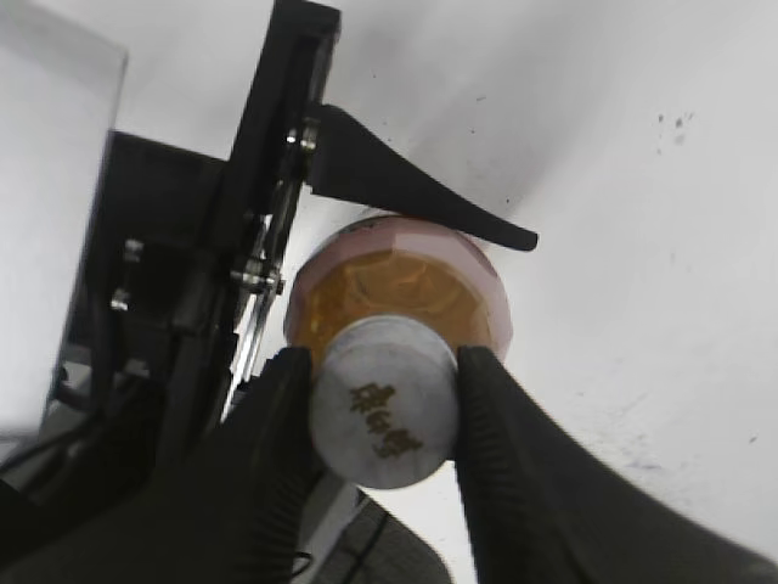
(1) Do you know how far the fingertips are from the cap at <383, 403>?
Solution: I estimate 1.6 cm.
